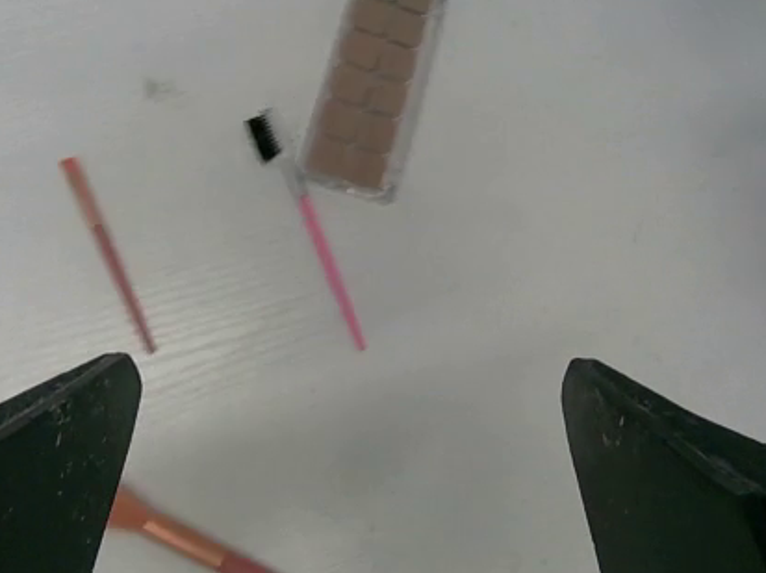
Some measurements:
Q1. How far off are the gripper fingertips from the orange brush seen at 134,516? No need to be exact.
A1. The gap is 9 inches.

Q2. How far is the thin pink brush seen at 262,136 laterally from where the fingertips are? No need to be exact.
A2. Roughly 2 inches left.

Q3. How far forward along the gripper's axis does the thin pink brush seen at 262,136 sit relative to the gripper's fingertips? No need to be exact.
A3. About 9 inches along the axis.

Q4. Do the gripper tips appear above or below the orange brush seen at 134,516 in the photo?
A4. In the photo, the gripper tips are above the orange brush seen at 134,516.

